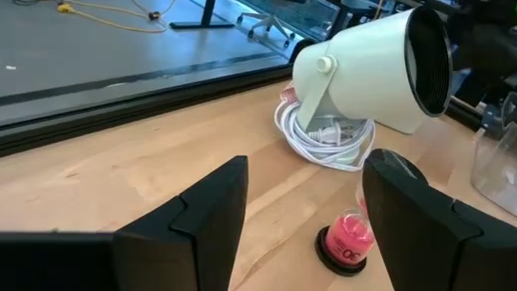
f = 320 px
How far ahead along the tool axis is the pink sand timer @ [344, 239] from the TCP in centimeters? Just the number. 11.4
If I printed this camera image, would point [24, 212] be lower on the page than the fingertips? yes
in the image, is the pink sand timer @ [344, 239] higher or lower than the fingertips lower
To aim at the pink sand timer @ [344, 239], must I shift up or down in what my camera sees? down
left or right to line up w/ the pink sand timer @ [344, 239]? right
